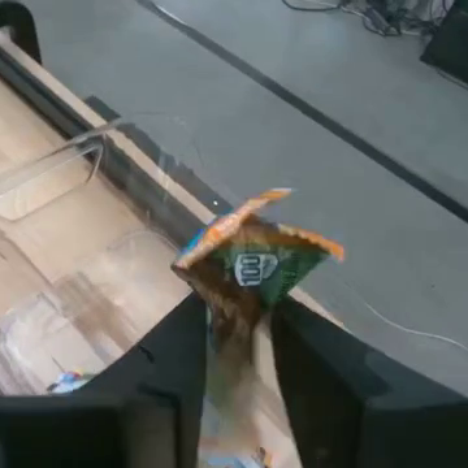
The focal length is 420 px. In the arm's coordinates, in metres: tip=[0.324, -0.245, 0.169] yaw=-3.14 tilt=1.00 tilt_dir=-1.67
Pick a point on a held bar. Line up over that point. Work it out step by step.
Held bar: pixel (256, 260)
Where the gripper would land: (239, 308)
Error right in the picture ≈ -0.001 m
Error up in the picture ≈ 0.002 m
Picture right, in the arm's axes = (cos(yaw), sin(yaw)) = (cos(-3.14), sin(-3.14)) = (-1.000, -0.002)
Picture up, in the arm's axes = (-sin(yaw), cos(yaw)) = (0.002, -1.000)
Move = error right × picture right + error up × picture up = -0.001 × (-1.000, -0.002) + 0.002 × (0.002, -1.000) = (0.001, -0.002) m
Target = tip + move = (0.324, -0.245) + (0.001, -0.002) = (0.325, -0.247) m
Distance to move = √(0.001² + (-0.002)²) = 0.002 m
Lined up already (within 0.02 m)? 0.002 < 0.02, so yes
